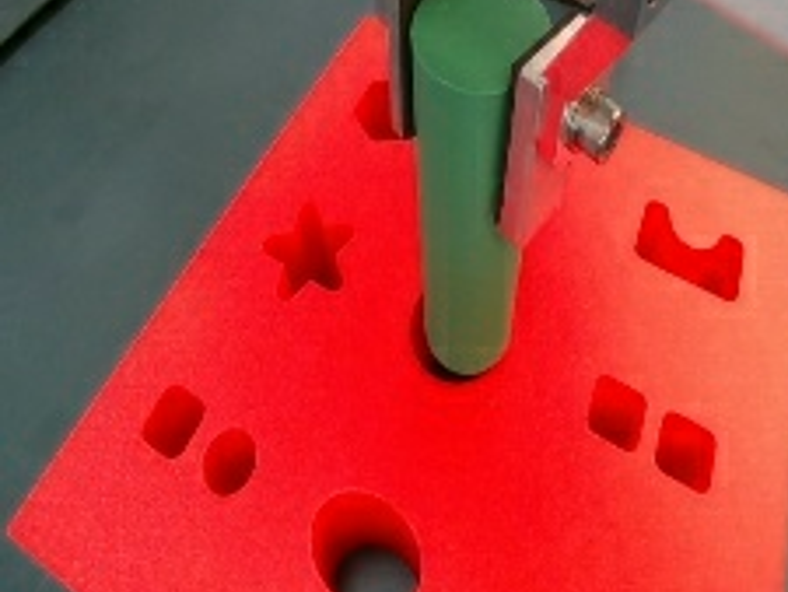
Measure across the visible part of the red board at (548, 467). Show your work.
True size ≈ 22.9 cm
Opposite edges: (159, 311), (786, 563)
Size in pixels = √((786 - 159)² + (563 - 311)²) = 676 px
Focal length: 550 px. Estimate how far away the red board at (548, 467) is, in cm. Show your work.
Distance from the camera = focal length · true size / size in pixels = 550 · 22.9 / 676 = 18.6 cm
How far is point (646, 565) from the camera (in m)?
0.171
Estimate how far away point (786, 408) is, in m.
0.195
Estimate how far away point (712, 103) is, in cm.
33.6
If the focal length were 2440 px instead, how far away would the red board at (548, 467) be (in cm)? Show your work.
Distance from the camera = focal length · true size / size in pixels = 2440 · 22.9 / 676 = 82.7 cm
